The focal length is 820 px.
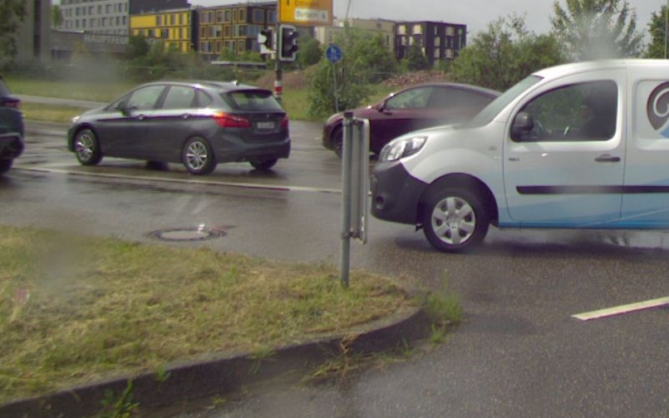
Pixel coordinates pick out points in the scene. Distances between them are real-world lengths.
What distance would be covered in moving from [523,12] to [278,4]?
1020 centimetres

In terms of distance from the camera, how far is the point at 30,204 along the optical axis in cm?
1070

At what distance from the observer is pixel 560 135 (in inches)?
287

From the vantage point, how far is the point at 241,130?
1407 cm

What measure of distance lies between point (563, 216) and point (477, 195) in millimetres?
848

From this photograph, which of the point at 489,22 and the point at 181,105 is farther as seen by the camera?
the point at 489,22

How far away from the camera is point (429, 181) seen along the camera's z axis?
7.48 m

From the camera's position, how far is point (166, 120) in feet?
48.1

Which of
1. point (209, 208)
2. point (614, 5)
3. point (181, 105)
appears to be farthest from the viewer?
point (614, 5)

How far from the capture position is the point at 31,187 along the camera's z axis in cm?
1223

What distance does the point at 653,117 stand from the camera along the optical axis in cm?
721

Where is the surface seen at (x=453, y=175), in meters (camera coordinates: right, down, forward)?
(1.12, -0.30, 7.76)

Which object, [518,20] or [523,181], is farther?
[518,20]

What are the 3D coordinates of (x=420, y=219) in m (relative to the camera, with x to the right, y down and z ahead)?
(0.82, 0.10, 7.81)

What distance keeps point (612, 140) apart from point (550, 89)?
0.73 metres

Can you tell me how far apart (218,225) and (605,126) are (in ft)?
13.5

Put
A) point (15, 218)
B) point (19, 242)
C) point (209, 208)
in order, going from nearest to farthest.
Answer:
point (19, 242)
point (15, 218)
point (209, 208)

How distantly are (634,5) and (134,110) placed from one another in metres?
19.0

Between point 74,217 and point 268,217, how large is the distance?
2.03 meters

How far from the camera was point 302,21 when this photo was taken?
920 inches

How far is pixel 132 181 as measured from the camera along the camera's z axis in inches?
518

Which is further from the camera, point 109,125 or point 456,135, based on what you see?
point 109,125

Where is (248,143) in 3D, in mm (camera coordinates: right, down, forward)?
(-1371, -1051, 13952)
